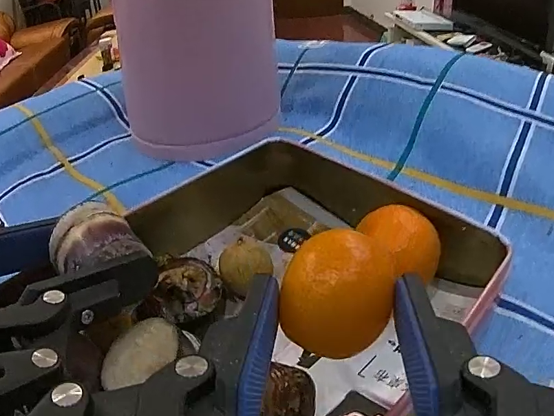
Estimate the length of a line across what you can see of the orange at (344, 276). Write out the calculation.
Real span ≈ 3.8 cm
Endpoints: (314, 353), (361, 234)
Span in the image = √((361 − 314)² + (353 − 234)²) = 128 px
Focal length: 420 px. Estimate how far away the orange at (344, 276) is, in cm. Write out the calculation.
Distance = focal length × real span ÷ span in the image = 420 × 3.8 ÷ 128 = 12.5 cm
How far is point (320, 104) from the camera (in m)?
0.371
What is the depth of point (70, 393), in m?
0.064
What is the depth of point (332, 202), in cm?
24.2
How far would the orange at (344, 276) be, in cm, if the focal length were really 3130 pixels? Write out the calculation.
Distance = focal length × real span ÷ span in the image = 3130 × 3.8 ÷ 128 = 92.9 cm
